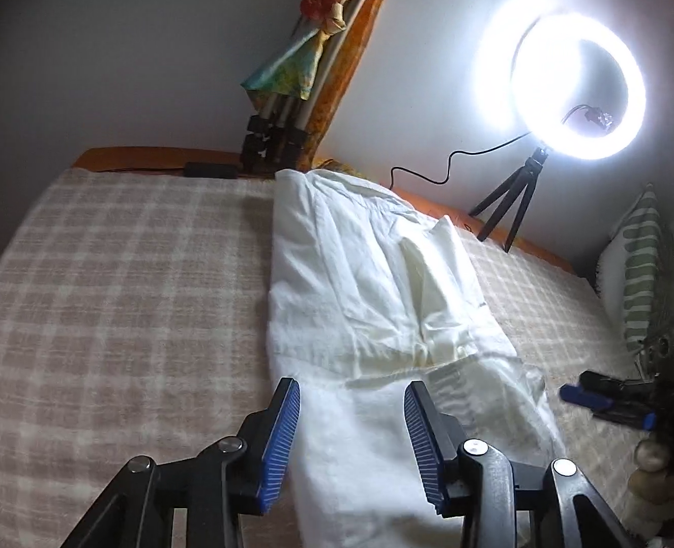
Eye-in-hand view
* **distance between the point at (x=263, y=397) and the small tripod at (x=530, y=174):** 0.53m
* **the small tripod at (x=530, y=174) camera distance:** 0.45m
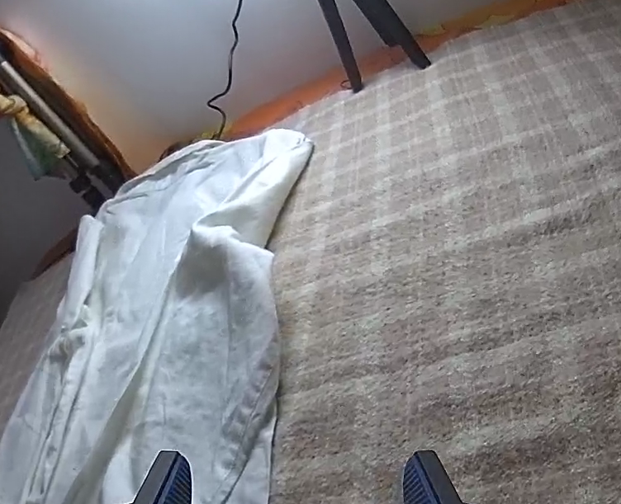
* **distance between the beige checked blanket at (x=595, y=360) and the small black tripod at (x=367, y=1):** 0.37m
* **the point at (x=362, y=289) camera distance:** 0.29m
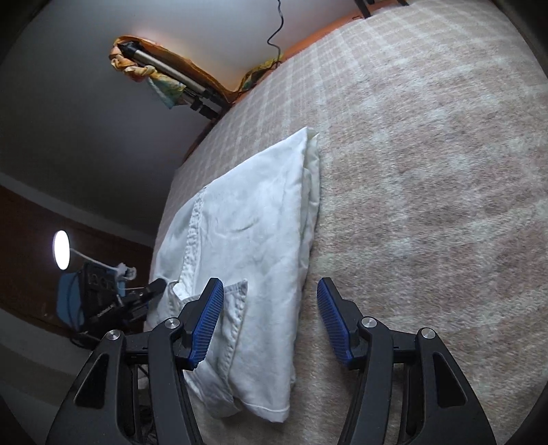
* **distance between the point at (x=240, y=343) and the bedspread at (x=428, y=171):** 0.15m
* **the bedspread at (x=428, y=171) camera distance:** 0.09m
